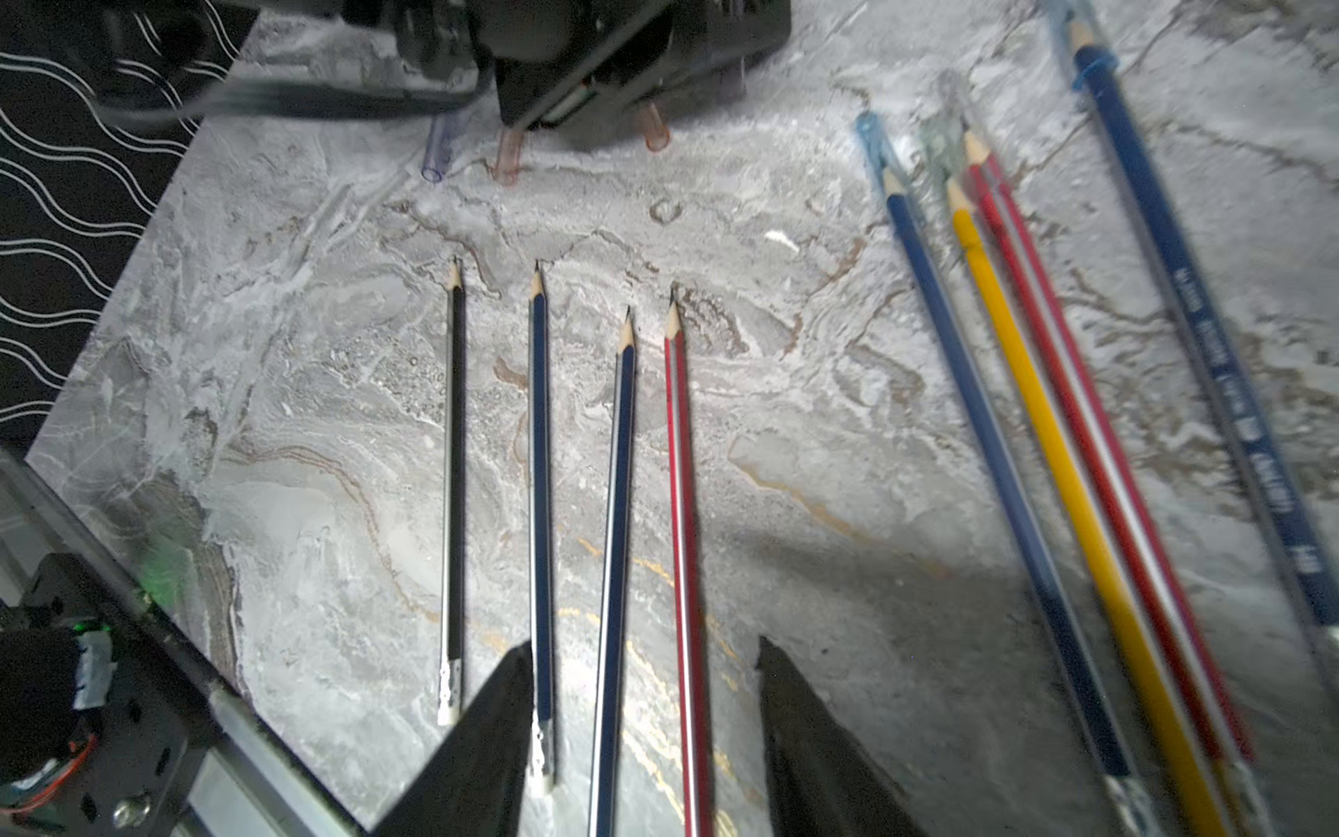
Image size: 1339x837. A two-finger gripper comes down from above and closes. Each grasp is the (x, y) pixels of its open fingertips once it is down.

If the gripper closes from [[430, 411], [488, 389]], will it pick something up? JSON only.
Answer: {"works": true}

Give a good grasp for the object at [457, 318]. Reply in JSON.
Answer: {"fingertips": [[420, 464], [497, 445]]}

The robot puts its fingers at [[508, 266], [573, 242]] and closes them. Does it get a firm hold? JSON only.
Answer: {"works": false, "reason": "slips"}

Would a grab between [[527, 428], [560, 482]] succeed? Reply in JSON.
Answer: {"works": false, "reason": "slips"}

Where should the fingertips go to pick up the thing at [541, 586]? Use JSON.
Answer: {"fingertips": [[499, 455], [587, 440]]}

